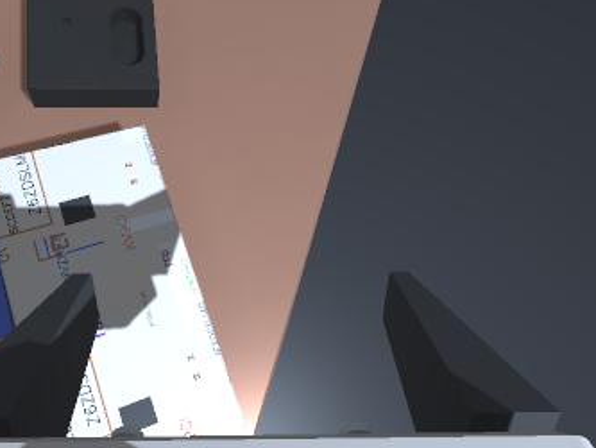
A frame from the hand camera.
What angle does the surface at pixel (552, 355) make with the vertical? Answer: 90 degrees
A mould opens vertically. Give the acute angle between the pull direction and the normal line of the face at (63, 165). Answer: 0 degrees
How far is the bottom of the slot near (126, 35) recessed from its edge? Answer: 0.015 m
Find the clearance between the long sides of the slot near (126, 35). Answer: 0.021 m
